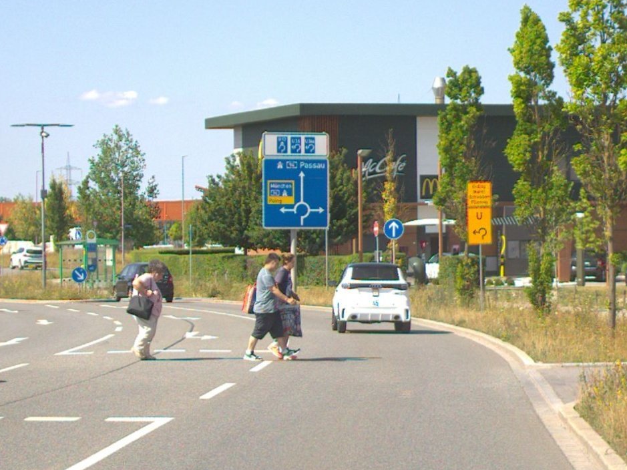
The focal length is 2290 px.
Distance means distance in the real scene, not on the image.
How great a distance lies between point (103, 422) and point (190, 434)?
5.58 ft

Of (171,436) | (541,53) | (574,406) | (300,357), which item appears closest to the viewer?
(171,436)

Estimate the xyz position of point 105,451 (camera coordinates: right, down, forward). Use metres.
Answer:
(-1.62, 1.68, 17.85)

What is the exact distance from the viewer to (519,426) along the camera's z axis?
2076 centimetres

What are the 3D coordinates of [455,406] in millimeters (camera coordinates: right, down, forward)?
(1471, 1768, 23677)

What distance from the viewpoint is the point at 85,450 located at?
17.9m

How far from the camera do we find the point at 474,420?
71.0ft

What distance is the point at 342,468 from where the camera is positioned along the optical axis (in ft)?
54.7

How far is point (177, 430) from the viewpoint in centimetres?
2016

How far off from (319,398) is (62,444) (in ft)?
21.1

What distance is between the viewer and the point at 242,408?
75.6ft

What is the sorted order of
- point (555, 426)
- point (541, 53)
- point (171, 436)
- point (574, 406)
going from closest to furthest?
point (171, 436), point (555, 426), point (574, 406), point (541, 53)

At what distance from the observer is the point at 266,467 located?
16.7m

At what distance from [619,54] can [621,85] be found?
1.57 feet

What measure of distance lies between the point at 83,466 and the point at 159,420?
14.9ft

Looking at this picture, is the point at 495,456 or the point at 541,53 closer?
the point at 495,456

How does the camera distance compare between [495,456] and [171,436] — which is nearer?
[495,456]

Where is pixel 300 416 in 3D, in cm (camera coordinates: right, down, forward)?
(-13, 174, 2199)

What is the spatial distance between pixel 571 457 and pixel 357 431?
115 inches

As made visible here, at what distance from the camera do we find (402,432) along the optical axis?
2010 cm

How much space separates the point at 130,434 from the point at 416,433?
2.48m

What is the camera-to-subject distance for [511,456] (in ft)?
58.0

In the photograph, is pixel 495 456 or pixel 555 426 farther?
pixel 555 426
